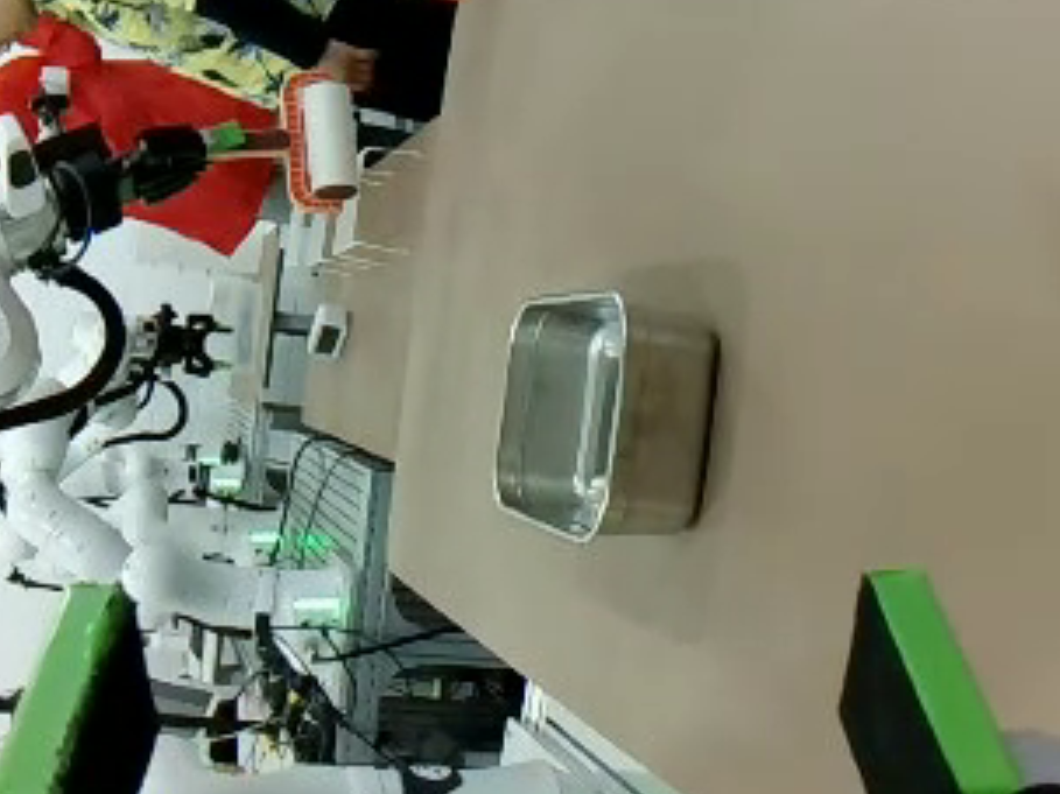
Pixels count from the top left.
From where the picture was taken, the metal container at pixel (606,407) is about 73 centimeters away.
